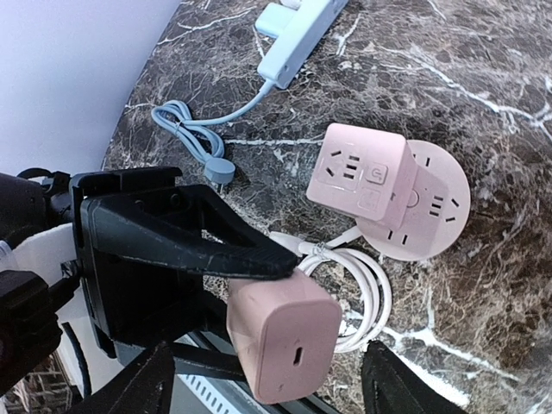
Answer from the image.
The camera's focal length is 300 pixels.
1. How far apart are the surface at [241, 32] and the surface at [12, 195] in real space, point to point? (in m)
About 0.407 m
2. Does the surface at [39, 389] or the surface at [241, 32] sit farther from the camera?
The surface at [39, 389]
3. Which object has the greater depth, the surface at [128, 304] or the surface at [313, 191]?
The surface at [313, 191]
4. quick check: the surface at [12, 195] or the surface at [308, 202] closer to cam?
The surface at [12, 195]
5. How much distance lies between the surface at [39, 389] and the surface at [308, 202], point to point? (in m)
About 3.025 m
